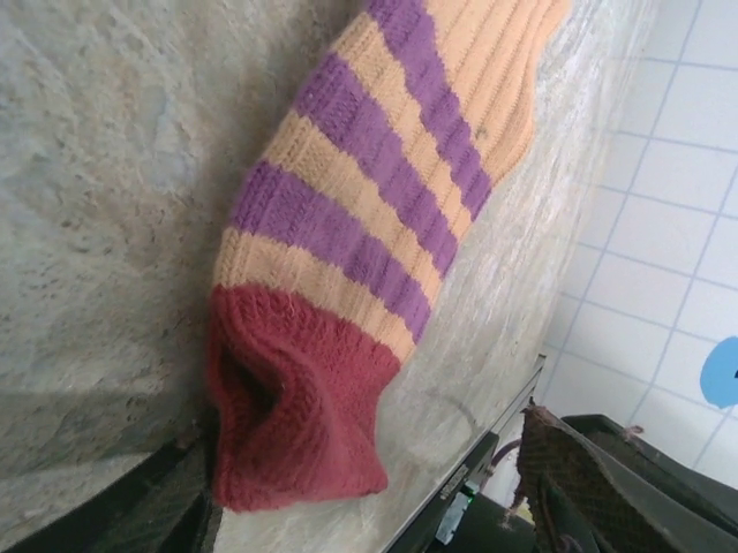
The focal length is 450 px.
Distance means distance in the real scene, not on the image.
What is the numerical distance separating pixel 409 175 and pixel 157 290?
63 millimetres

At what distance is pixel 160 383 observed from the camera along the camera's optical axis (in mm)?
80

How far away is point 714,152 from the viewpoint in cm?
45.9

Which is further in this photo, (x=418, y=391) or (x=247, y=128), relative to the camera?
(x=418, y=391)

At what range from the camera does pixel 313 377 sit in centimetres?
8.1

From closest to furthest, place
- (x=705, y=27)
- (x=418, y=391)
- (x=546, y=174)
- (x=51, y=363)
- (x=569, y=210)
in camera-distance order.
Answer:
1. (x=51, y=363)
2. (x=418, y=391)
3. (x=546, y=174)
4. (x=569, y=210)
5. (x=705, y=27)

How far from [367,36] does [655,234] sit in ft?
1.705

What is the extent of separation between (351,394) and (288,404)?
0.040 m

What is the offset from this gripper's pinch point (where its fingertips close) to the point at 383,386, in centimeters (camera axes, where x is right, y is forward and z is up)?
(0.3, 3.9, 0.1)

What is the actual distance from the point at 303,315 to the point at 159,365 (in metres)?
0.028

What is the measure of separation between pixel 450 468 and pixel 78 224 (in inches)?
12.39

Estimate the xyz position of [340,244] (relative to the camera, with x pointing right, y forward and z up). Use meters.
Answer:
(-0.006, 0.096, 0.007)

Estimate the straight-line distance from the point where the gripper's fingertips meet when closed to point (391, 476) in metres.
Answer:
0.130

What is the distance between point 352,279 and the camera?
0.103 meters

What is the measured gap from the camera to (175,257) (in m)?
0.074

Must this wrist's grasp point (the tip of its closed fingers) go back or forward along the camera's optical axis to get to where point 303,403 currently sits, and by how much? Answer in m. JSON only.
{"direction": "back", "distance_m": 0.017}

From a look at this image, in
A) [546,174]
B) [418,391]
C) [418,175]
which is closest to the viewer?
[418,175]

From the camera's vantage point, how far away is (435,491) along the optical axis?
0.304m

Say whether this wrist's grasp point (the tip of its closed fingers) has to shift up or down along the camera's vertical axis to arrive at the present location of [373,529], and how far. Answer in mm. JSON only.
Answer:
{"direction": "down", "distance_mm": 88}

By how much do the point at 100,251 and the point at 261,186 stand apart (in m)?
0.026

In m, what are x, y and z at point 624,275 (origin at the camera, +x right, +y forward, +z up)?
(0.293, 0.512, 0.003)

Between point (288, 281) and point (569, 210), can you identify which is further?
point (569, 210)

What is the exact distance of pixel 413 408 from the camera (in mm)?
205

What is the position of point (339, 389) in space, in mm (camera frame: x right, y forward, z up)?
(-7, 111, -27)

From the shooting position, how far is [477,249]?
8.01 inches

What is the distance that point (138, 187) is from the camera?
65 millimetres

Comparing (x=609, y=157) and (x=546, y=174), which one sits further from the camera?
(x=609, y=157)
